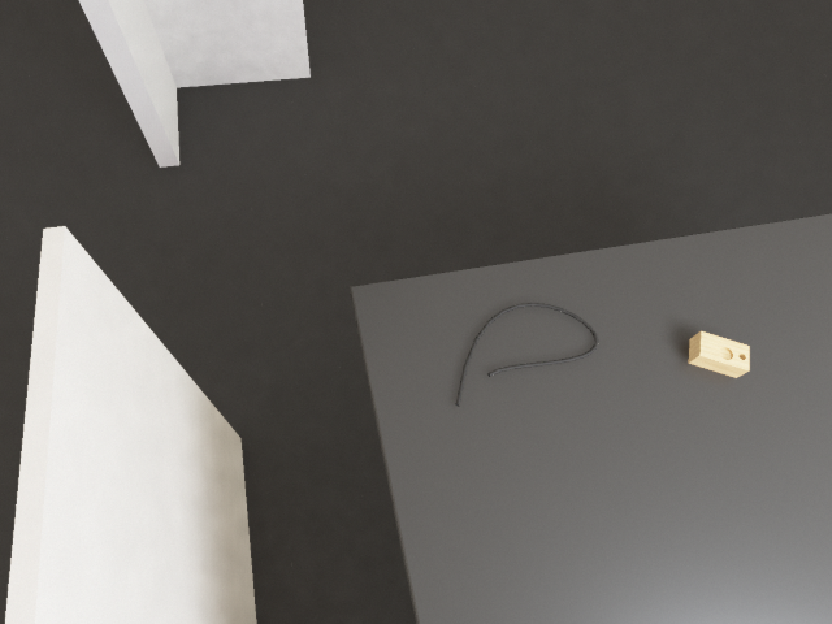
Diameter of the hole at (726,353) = 2.0cm
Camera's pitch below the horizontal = 62°
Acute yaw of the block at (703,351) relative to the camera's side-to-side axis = 17°
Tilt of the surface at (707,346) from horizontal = 1°
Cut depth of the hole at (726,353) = 0.5cm
